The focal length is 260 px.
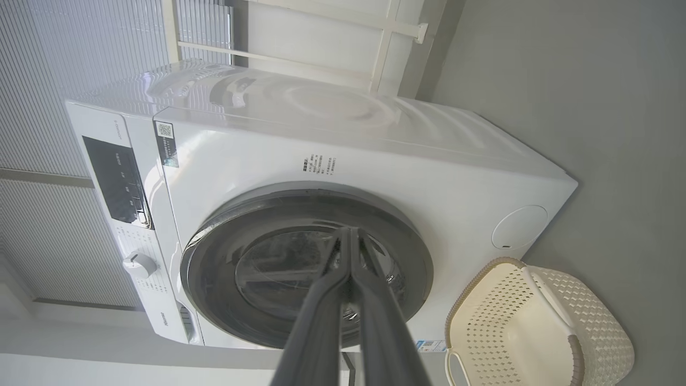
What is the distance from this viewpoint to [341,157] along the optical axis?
1.238 ft

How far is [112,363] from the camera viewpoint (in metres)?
1.43

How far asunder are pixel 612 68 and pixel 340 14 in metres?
0.82

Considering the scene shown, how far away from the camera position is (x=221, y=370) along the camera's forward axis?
1.52m

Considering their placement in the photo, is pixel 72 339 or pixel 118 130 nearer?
pixel 118 130

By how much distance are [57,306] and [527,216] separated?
8.652 ft

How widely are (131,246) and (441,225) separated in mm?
561

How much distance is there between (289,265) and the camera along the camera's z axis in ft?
1.72

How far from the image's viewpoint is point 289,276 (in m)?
0.55

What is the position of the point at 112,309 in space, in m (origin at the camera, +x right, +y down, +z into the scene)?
(-1.539, 0.799, 1.704)

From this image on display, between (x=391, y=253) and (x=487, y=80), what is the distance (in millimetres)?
598

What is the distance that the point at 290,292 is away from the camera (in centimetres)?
57.8

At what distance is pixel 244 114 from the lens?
389mm

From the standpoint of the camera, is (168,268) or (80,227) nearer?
(168,268)

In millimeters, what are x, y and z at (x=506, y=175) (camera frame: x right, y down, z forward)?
(262, -25, 406)

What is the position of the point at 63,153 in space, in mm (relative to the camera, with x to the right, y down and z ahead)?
(-1295, -178, 1168)

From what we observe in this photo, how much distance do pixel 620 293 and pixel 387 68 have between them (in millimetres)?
1000

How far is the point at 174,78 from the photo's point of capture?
0.49 metres

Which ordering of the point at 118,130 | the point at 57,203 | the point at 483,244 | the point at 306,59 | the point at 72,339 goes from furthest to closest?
the point at 72,339, the point at 57,203, the point at 306,59, the point at 483,244, the point at 118,130

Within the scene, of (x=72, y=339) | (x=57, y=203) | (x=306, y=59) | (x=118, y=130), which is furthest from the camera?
(x=72, y=339)

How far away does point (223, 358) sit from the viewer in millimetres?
1574

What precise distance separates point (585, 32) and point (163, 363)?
7.348 feet

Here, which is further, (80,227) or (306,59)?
(80,227)
